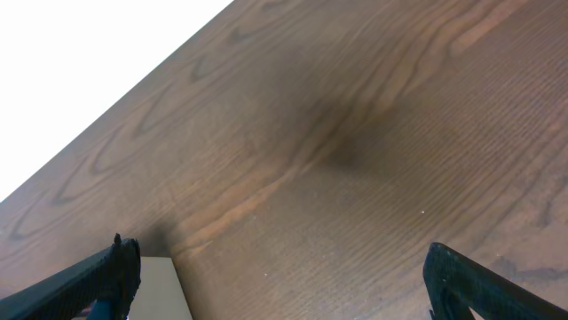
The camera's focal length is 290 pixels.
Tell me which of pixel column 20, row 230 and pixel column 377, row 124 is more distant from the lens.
Pixel column 20, row 230.
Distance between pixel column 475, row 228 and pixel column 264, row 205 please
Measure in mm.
219 millimeters.
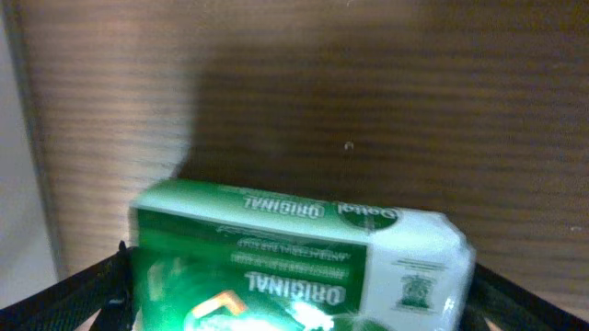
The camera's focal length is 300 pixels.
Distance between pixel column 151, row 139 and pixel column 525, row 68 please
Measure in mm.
110 millimeters.
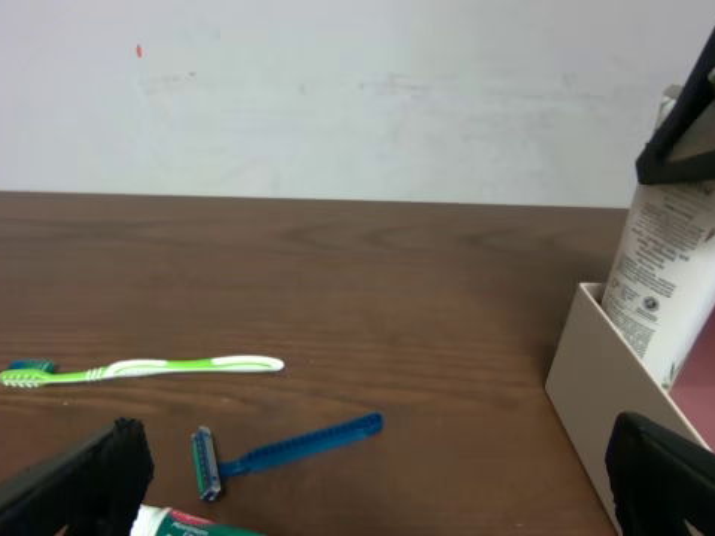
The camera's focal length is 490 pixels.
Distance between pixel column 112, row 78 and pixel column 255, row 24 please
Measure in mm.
171 millimeters.
